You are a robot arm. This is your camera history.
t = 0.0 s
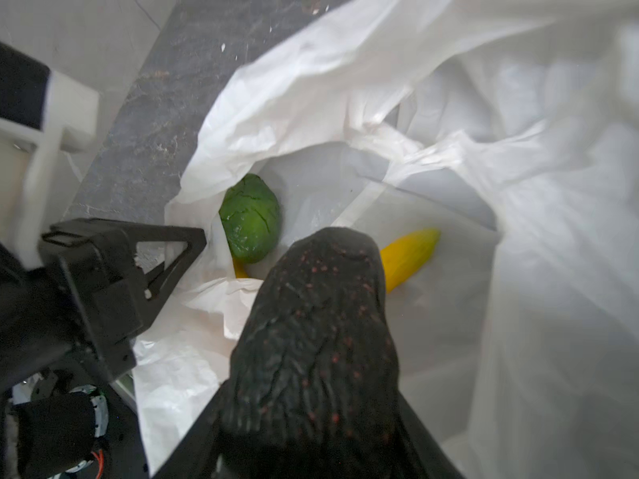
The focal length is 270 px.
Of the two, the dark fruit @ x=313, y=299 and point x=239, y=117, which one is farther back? point x=239, y=117
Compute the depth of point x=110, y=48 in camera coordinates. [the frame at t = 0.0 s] 439 mm
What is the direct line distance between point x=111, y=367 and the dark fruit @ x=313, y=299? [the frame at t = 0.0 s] 121 mm
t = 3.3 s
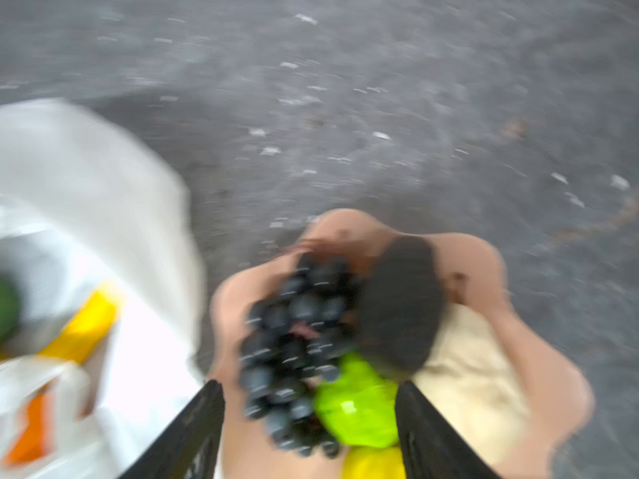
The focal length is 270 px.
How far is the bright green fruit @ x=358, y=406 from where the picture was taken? 169 mm
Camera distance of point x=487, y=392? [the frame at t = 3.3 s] 159 mm
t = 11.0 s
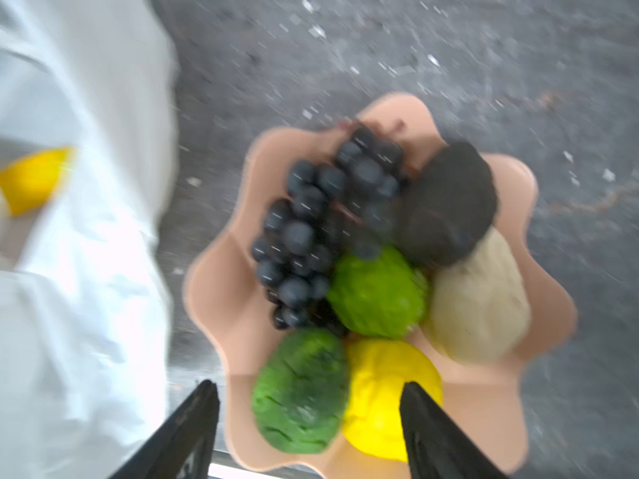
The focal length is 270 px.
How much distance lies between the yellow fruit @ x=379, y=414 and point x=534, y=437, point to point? 210 mm
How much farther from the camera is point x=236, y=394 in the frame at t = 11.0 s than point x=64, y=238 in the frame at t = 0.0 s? 44 mm
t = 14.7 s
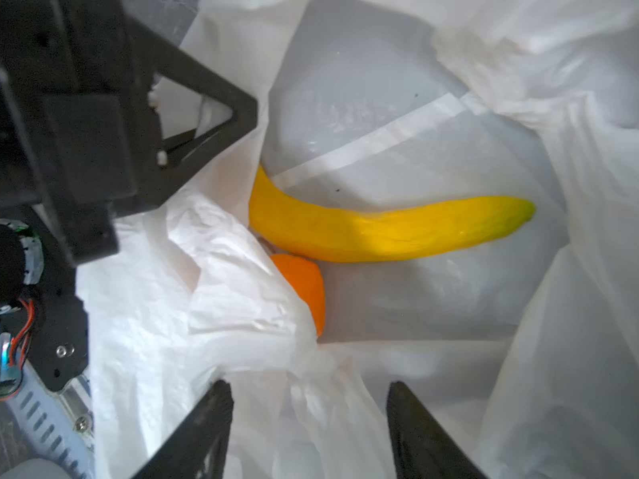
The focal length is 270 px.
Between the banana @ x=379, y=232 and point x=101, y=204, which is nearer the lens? point x=101, y=204
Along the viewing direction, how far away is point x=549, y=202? 158 mm
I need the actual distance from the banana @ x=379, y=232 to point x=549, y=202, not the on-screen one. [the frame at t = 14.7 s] 99 mm
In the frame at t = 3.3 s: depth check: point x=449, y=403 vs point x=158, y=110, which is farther point x=158, y=110
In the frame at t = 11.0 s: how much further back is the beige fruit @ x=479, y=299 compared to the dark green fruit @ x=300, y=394 25 mm
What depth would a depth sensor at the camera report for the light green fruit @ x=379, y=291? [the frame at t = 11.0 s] 166 mm
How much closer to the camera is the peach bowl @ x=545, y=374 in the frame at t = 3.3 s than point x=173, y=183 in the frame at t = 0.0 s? 149 mm
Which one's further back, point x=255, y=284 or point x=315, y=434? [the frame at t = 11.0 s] point x=255, y=284
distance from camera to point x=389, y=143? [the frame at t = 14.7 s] 176 mm
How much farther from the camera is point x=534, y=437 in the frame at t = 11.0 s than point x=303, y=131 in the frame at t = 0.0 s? 112 mm
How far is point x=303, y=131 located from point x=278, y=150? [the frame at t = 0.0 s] 17 mm
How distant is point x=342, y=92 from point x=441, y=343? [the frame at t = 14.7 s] 164 mm
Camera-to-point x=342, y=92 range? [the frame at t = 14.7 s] 183 mm
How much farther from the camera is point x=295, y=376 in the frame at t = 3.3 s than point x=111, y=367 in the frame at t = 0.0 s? 45 mm
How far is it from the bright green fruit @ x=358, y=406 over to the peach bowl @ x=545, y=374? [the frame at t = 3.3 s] 122 mm
